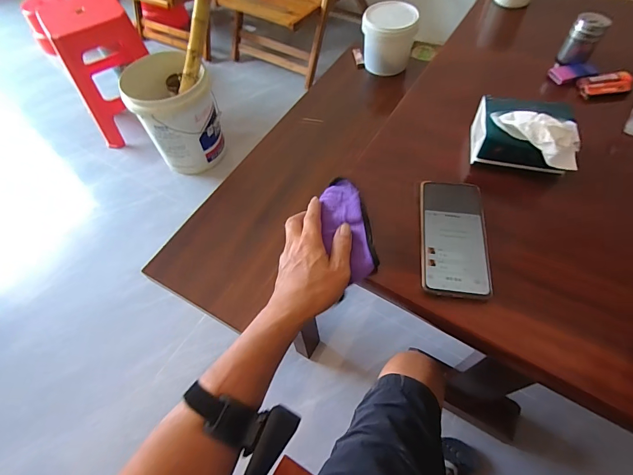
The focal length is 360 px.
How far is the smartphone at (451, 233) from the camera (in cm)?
44.4
